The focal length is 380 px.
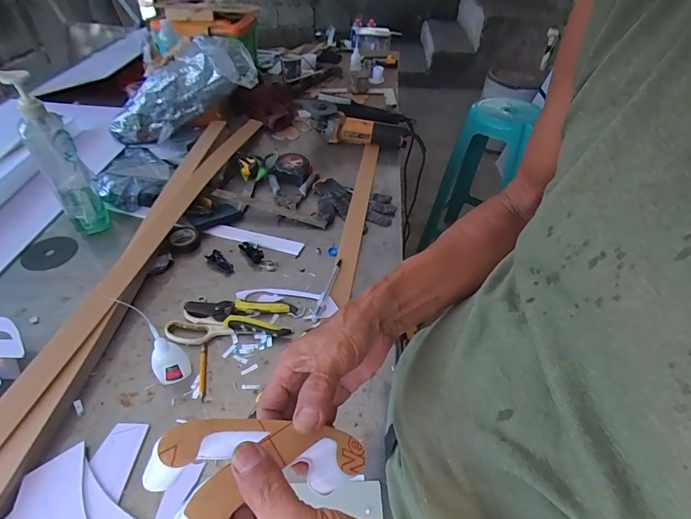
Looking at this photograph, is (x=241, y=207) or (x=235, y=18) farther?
(x=235, y=18)

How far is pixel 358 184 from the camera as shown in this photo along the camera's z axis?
90.4 centimetres

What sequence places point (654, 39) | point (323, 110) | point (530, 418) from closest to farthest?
1. point (654, 39)
2. point (530, 418)
3. point (323, 110)

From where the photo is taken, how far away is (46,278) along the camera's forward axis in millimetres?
659

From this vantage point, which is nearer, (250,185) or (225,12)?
(250,185)

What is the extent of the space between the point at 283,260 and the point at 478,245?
405 mm

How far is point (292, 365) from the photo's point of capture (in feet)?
1.017

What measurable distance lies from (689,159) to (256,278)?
605 mm

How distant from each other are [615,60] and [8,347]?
27.98 inches

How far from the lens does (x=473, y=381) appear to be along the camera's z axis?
0.283 metres

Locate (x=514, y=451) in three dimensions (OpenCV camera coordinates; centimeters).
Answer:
(10.8, 12.2, 24.2)

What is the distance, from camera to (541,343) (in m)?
0.251

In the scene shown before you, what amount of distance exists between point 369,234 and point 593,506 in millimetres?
609

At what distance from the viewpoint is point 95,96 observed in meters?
1.107

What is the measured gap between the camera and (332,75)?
1361mm

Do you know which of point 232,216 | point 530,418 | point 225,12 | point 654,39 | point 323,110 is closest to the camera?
point 654,39

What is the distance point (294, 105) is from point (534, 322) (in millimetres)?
1125

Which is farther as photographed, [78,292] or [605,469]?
[78,292]

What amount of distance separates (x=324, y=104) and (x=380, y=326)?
2.776ft

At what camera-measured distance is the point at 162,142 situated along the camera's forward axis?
942 mm

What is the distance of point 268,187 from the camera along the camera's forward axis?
88.4 centimetres

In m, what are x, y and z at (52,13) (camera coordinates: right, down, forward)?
(-1.467, -1.233, 1.903)

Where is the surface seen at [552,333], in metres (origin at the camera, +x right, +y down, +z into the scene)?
(0.135, 0.048, 0.248)
